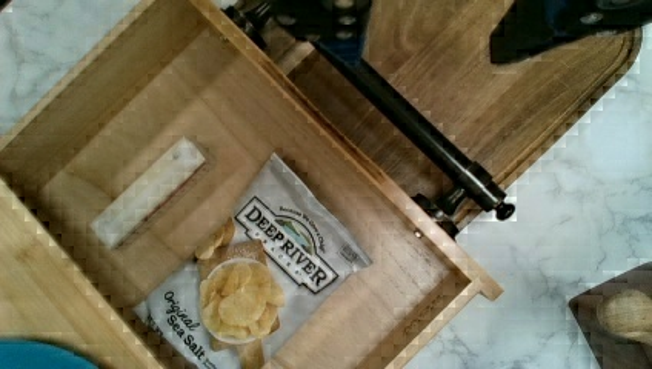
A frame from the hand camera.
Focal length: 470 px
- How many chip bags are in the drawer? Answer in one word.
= One
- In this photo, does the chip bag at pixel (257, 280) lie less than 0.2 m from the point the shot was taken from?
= Nope.
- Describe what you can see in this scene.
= An open wooden drawer sits at an angle, holding a bag of Deep River chips and a pale rectangular block. A black bar handle runs along the outside of the drawer, above a brown wooden surface. The surroundings include a white marble-patterned surface and part of a blue object in a corner.
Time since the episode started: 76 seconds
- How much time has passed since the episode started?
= 76 seconds have passed since the episode started.
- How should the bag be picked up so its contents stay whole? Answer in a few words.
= Gently, by an edge, without squeezing.
